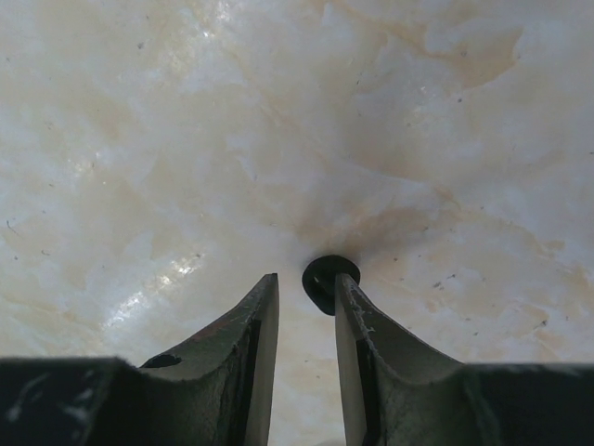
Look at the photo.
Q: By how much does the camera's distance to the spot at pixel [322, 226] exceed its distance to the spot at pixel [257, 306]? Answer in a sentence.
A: It's 2 inches farther away.
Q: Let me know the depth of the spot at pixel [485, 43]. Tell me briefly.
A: Roughly 5 inches from the viewpoint.
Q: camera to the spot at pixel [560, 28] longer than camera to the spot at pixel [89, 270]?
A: Nope.
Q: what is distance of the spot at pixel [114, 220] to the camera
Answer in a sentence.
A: The camera is 7 inches from the spot at pixel [114, 220].
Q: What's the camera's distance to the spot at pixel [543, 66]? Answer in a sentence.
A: It's about 5 inches away.
